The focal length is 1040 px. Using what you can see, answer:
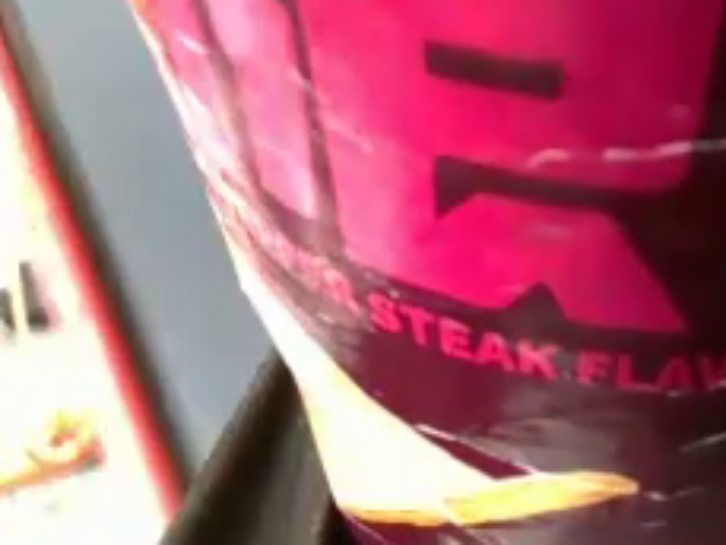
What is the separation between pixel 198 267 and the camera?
12.74 inches

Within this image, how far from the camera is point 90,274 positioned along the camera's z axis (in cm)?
32.7

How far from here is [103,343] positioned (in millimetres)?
311

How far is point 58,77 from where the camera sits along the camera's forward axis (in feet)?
1.25

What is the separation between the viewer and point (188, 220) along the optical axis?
33.5 centimetres
